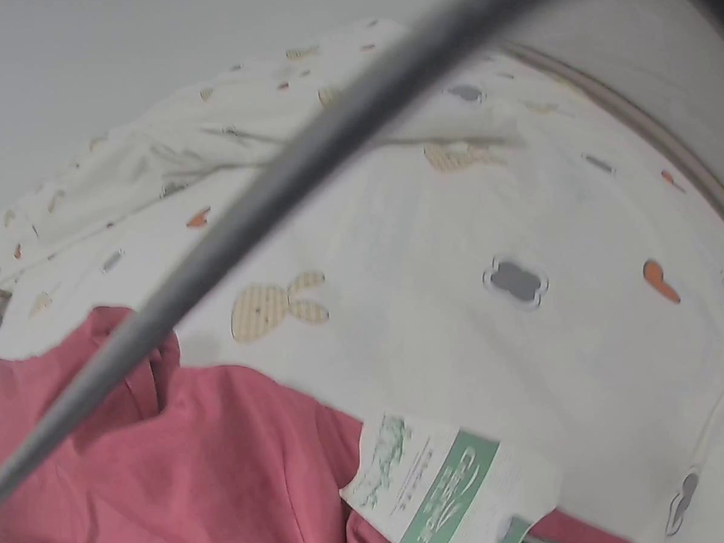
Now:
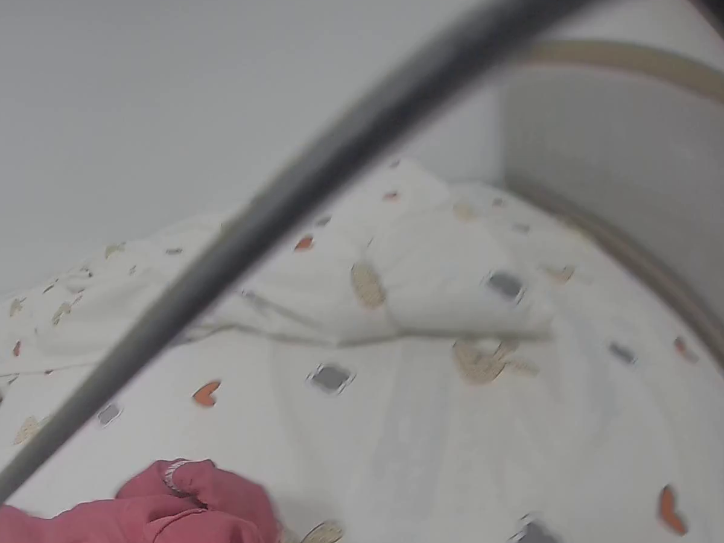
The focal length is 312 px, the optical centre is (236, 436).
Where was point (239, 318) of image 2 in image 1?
[223, 157]
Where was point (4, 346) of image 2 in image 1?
[5, 254]
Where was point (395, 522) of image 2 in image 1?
[371, 265]
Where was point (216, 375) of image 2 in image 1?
[206, 204]
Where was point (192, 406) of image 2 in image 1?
[187, 230]
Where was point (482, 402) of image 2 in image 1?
[452, 183]
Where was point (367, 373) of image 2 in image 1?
[344, 174]
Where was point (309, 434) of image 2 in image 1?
[291, 221]
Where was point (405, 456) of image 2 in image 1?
[379, 222]
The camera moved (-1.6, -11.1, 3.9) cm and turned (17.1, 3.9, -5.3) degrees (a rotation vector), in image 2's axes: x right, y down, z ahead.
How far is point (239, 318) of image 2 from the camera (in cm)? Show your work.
Match in image 1: (223, 157)
Lens distortion: too large to triangulate
Estimated depth ≈ 38.3 cm
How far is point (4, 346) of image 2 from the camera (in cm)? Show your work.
Match in image 1: (5, 254)
Lens distortion: too large to triangulate
Estimated depth ≈ 77.2 cm
